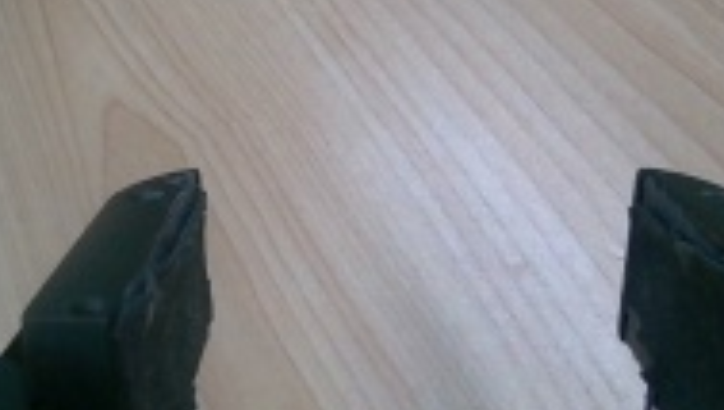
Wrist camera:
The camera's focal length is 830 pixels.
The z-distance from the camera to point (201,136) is 8.0 in.
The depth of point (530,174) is 7.4 in.
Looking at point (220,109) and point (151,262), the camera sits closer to point (151,262).
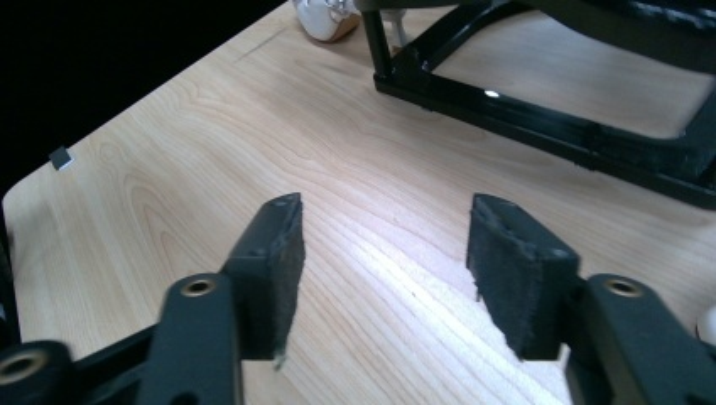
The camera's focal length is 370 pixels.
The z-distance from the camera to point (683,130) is 8.9 in.
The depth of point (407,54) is 13.5 in.
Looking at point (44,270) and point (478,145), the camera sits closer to point (478,145).
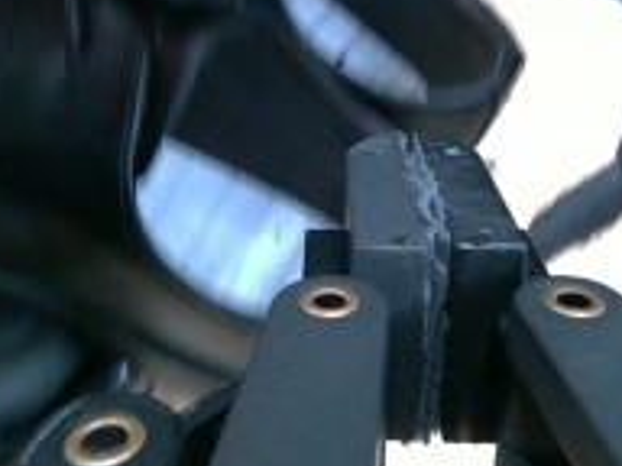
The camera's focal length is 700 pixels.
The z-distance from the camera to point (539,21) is 20.2 in.
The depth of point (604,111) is 18.8 in.
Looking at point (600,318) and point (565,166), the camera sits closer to point (600,318).
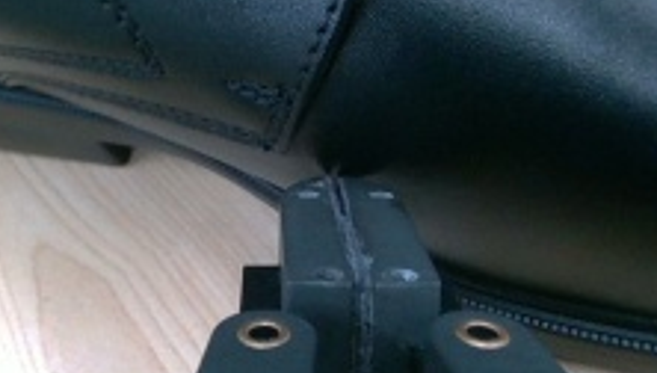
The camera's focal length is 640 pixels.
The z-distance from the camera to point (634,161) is 4.2 in.
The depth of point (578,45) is 3.4 in.
